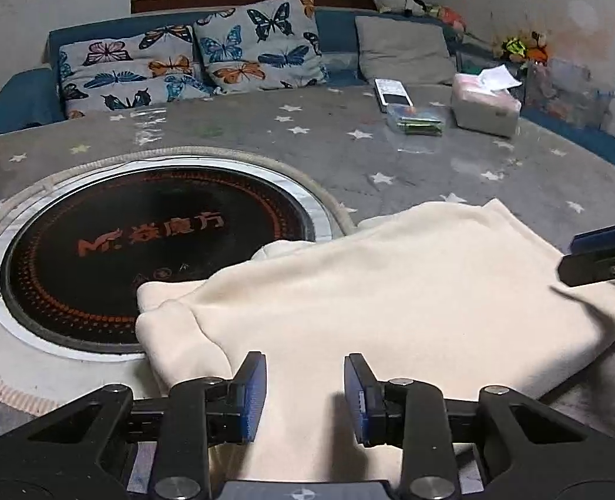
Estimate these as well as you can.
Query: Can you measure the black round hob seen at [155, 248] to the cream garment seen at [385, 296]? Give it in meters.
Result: ~0.165 m
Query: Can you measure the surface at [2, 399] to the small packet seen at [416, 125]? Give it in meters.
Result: ~0.496 m
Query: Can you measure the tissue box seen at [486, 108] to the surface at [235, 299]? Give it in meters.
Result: ~0.465 m
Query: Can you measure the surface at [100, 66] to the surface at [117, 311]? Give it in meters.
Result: ~1.760 m
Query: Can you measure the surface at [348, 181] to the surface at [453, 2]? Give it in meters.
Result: ~2.874 m
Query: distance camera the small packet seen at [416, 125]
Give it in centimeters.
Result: ~50.6 cm
